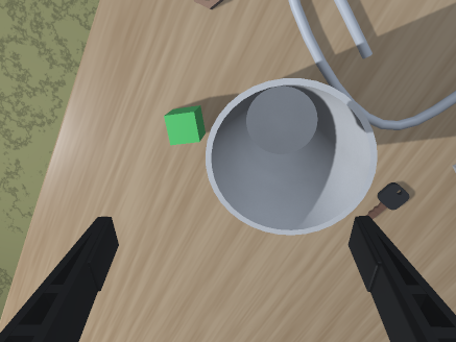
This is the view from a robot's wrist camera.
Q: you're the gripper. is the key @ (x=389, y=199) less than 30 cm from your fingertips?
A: Yes.
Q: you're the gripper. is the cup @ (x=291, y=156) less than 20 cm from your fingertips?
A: Yes.
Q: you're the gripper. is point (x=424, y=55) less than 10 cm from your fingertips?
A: No.
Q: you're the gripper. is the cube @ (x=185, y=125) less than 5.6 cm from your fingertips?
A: No.
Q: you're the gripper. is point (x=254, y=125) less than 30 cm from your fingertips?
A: Yes.
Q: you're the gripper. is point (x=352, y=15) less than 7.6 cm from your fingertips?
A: No.
